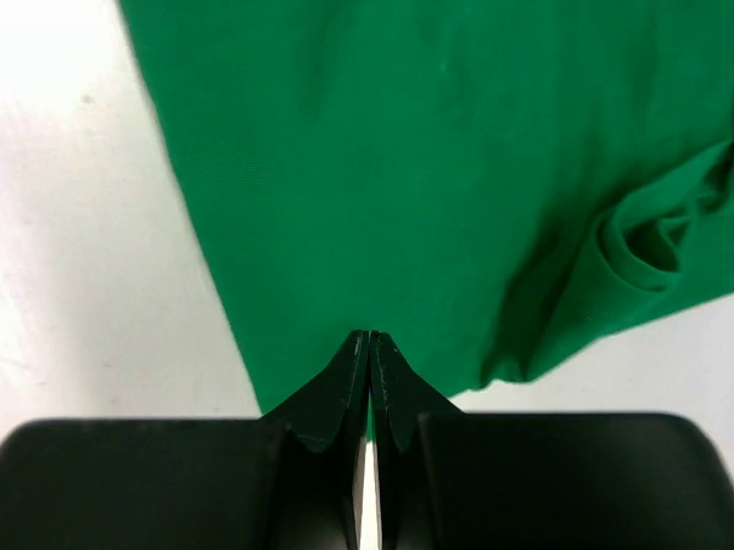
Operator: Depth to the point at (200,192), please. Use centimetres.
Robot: Approx. 17.0 centimetres.
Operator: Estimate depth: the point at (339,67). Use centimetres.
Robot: Approx. 15.9 centimetres.
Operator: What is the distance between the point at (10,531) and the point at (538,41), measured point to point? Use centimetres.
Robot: Approx. 18.7 centimetres.
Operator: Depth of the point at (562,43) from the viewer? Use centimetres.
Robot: Approx. 16.8 centimetres.
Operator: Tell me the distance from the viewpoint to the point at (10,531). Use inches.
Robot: Approx. 1.2 inches.
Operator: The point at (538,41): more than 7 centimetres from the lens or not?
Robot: Yes.
